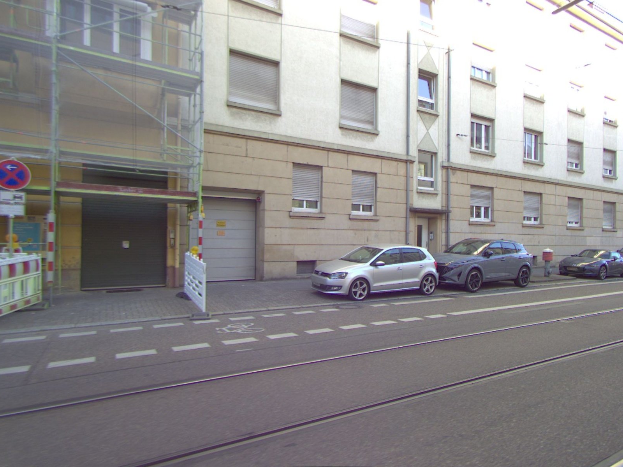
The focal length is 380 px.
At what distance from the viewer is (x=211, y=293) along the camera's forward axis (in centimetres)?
986

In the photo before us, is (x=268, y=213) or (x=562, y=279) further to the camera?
(x=562, y=279)

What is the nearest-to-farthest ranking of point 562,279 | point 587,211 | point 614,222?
point 562,279
point 587,211
point 614,222

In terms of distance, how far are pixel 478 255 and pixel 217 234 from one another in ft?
28.0

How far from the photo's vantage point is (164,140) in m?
10.7

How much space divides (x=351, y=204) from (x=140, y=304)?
8.78 m

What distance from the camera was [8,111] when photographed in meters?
9.69

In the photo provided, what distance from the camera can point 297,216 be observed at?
13.4 metres

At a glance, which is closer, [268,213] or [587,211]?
[268,213]

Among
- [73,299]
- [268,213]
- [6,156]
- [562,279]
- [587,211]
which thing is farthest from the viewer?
[587,211]

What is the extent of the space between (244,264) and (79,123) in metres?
6.02

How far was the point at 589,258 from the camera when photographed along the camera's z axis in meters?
16.1

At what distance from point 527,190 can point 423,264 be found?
496 inches

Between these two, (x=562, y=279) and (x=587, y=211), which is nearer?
(x=562, y=279)

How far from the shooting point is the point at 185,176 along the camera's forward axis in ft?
37.1

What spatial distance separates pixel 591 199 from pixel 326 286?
21.5 m

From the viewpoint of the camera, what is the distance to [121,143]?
9.17m

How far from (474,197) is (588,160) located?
1079 cm

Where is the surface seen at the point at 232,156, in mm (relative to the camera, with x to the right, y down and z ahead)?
(-2480, -2338, 12250)

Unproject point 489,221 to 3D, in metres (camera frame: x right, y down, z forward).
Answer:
(8.65, -0.56, 18.20)

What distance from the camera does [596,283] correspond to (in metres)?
13.5

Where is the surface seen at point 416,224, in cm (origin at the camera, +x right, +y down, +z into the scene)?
(505, -41, 1825)

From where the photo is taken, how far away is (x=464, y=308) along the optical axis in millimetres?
8299
